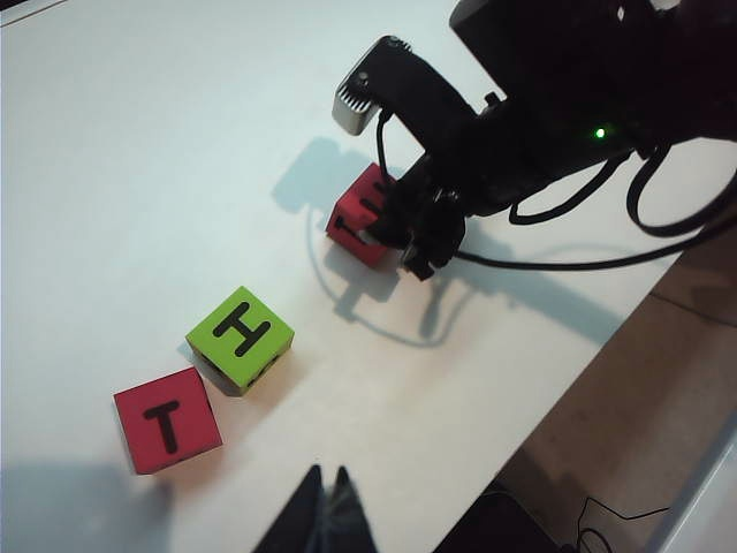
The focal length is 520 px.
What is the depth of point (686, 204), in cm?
54.6
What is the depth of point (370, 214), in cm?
39.0
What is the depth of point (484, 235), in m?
0.48
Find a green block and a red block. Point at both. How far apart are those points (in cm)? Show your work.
Green block: at (242, 336), depth ≈ 35.5 cm
Red block: at (165, 414), depth ≈ 32.8 cm
Difference across the image ≈ 6.1 cm
Depth difference = 35.5 - 32.8 = 2.7 cm
Distance = √(difference across the image² + depth difference²) = √(6.1² + 2.7²) = 6.7 cm
